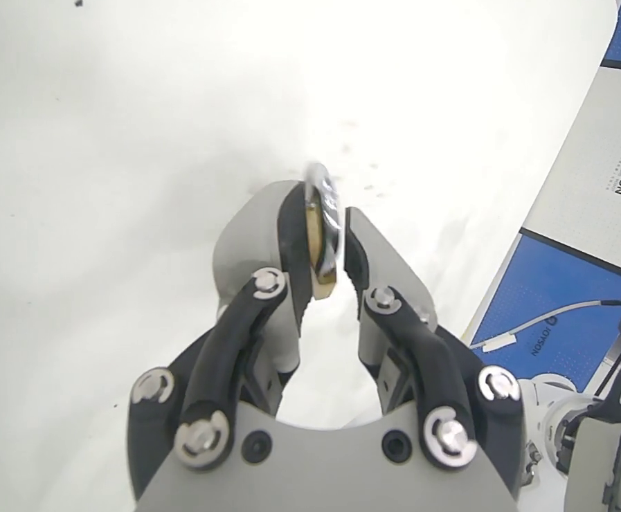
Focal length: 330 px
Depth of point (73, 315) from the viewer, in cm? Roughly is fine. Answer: 13 cm
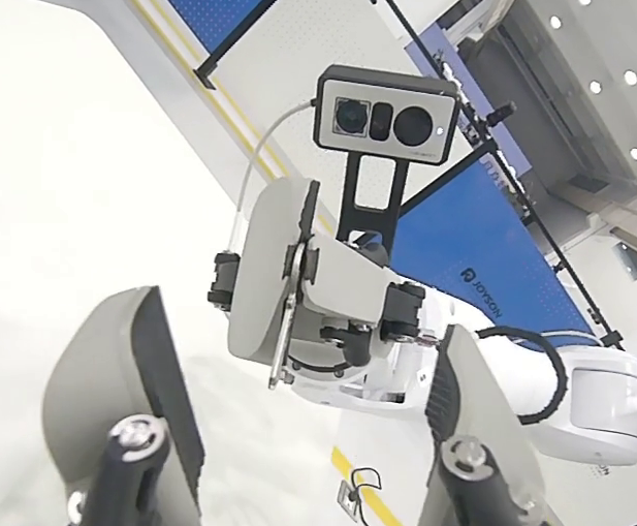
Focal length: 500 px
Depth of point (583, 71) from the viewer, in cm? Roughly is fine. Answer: 658 cm
